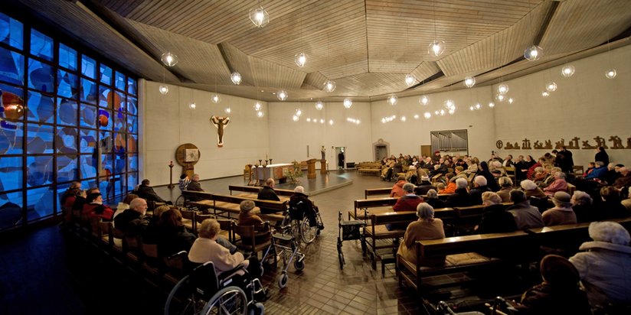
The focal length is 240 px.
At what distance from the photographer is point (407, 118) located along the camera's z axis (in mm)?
17578

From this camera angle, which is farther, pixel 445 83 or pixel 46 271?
pixel 445 83

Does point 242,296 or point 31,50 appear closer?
point 242,296

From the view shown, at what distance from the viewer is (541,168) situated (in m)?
6.87

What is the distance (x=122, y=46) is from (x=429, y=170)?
11.9 meters

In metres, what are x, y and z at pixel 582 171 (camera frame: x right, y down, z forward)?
(10.65, 0.57, 9.77)

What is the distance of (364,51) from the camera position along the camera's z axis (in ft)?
27.5

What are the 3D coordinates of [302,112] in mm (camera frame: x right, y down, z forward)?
(-998, -3335, 18234)

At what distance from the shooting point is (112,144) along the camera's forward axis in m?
8.88

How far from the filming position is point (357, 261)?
11.9 feet

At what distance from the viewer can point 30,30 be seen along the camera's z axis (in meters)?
5.58

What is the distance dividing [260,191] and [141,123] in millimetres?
8858

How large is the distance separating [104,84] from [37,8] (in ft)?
11.7

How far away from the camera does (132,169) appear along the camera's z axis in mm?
10312

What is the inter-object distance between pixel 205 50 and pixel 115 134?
15.6 feet

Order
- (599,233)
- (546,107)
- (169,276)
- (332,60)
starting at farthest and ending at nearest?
(546,107), (332,60), (169,276), (599,233)

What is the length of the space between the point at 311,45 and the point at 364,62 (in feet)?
8.37

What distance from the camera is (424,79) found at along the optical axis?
13.0 meters

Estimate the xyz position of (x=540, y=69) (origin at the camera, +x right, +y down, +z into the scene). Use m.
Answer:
(10.52, -4.11, 11.47)

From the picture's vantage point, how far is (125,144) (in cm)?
979

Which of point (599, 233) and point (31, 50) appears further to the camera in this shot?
point (31, 50)

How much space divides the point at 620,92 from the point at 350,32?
32.2 ft

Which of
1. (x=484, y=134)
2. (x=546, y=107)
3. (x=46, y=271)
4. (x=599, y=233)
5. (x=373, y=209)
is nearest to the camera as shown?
(x=599, y=233)
